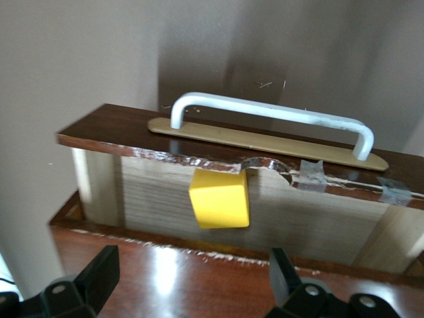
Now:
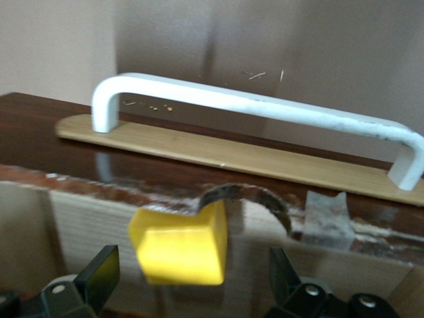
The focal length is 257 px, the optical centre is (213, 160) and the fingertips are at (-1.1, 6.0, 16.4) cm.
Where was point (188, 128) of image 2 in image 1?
[225, 125]
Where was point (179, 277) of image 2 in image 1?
[220, 222]
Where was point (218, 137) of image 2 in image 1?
[245, 130]
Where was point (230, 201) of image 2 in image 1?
[250, 175]
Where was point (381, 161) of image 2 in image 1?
[348, 144]
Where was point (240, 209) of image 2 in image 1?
[257, 181]
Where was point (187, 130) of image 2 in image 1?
[225, 126]
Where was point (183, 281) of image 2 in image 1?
[221, 225]
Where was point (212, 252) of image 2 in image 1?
[244, 202]
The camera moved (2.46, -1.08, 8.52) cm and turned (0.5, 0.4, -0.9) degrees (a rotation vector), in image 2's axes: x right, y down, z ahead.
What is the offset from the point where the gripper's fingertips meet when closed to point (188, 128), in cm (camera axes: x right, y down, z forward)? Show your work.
Same point in image 1: (225, 125)
Lens distortion: small
Corrected for the turn = (225, 125) rotated by (-0.5, -0.4, 0.9) degrees = (224, 127)
Parallax in x = 224 - 188 = 36 px
Pixels from centre = 224 - 213 = 11 px
Depth = (focal length * move right - pixels from centre * move ahead) / parallax = (257 * 2.46 - 11 * 8.52) / 36 = (632.22 - 93.72) / 36 = 538.5 / 36 = 15.0 cm
Right of the camera = (x - centre x) * depth / focal length = (188 - 213) * 15.0 / 257 = -1.5 cm
Down from the camera = (y - centre y) * depth / focal length = (128 - 160) * 15.0 / 257 = -1.9 cm
Offset = (right, down, depth) - fingertips = (-1.5, -1.9, 15.0) - (-1.1, 6.0, 16.4) = (-0.4, -7.9, -1.4) cm
Is that point where the fingertips would close? no
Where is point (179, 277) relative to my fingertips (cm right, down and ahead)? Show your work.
Same point in image 1: (220, 222)
Lens distortion: small
Corrected for the turn = (220, 222) rotated by (-0.5, -0.4, 0.9) degrees = (217, 224)
Parallax in y = 224 - 277 = -53 px
Pixels from centre = 224 - 160 = 64 px
Depth = (focal length * move down - pixels from centre * move ahead) / parallax = (257 * (-1.08) - 64 * 8.52) / (-53) = (-277.56 - 545.28) / (-53) = -822.84 / (-53) = 15.5 cm
Right of the camera: about -2.1 cm
Down from the camera: about 7.2 cm
Offset = (right, down, depth) - fingertips = (-2.1, 7.2, 15.5) - (-1.1, 6.0, 16.4) = (-1.0, 1.2, -0.9) cm
Is that point where the fingertips would close? maybe
